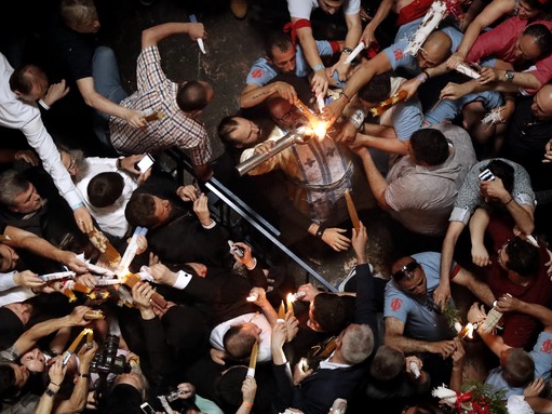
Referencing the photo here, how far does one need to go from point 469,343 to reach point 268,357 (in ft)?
6.02

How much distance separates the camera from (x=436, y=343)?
15.0ft

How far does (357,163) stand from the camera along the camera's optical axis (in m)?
5.06

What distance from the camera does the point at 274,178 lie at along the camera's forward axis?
16.4 feet

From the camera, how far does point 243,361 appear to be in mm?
4584

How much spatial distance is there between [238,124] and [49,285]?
171cm

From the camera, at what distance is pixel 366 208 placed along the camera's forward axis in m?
5.54

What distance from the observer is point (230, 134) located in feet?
14.6

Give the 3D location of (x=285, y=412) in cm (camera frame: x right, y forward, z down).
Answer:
(6, 415, 130)

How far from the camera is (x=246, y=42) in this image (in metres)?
5.95

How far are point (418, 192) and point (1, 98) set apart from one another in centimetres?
296

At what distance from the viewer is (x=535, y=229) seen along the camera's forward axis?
17.7 feet

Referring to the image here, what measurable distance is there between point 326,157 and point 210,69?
1911 millimetres

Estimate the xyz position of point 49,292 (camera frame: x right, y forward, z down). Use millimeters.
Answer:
(-1594, 4594, 599)

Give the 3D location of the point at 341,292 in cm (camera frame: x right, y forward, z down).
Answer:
(50, 488, 64)

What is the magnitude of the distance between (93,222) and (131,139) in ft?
2.22

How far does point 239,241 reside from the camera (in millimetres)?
5361

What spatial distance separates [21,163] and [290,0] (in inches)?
94.9
